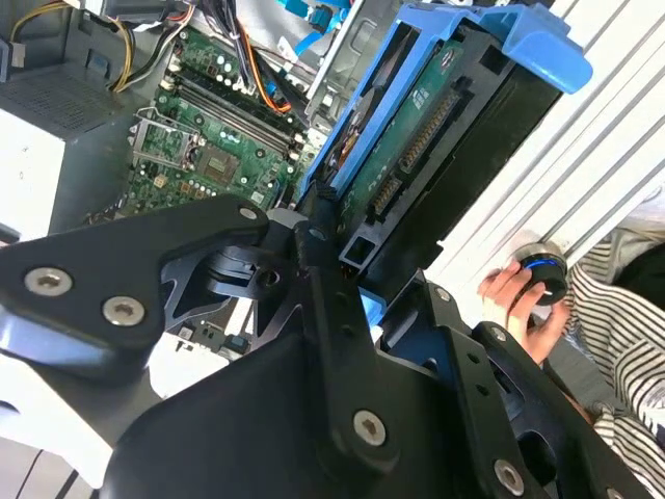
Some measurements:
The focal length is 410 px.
Which of the two, point x=590, y=124 or point x=353, y=130, is further from the camera? point x=590, y=124
If you stretched a string from point x=602, y=247 straight to point x=590, y=124, how long would it be? 41.3 centimeters
How far into the scene is point x=395, y=448, counting from the camera? 6.5 centimeters
So is point x=306, y=351 further from the camera than 20 centimeters, would you say? Yes or no? no
What is the distance between the camera and point x=602, y=247? 75.5 centimeters
How far is point x=380, y=301 from me, looking through this camera? 14.0 centimeters
Point x=26, y=478 and point x=380, y=301: distance? 153.7 centimeters
